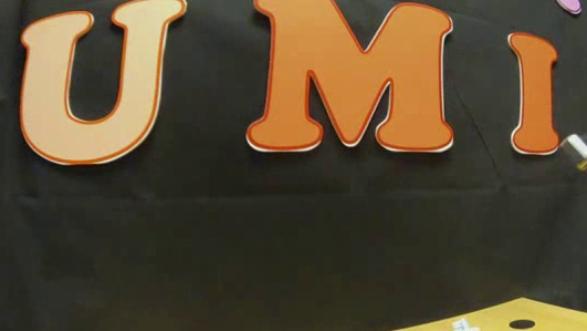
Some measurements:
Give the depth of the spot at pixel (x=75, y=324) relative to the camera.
51.0 cm
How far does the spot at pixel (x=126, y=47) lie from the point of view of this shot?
51.8 cm
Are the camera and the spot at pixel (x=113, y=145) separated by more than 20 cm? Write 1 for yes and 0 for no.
1
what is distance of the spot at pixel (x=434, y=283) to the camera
62.9 cm
